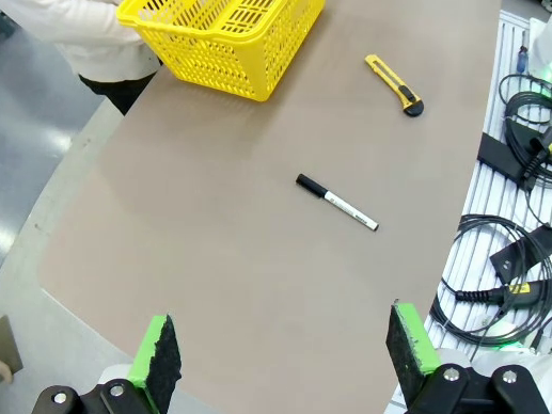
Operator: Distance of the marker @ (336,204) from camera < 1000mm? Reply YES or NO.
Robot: YES.
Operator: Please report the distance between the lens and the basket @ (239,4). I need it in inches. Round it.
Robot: 29
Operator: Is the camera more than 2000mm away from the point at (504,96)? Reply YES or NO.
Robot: NO.
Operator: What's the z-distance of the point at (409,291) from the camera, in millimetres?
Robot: 488
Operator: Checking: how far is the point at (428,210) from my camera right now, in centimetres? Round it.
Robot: 53
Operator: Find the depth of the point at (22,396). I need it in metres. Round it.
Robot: 1.33
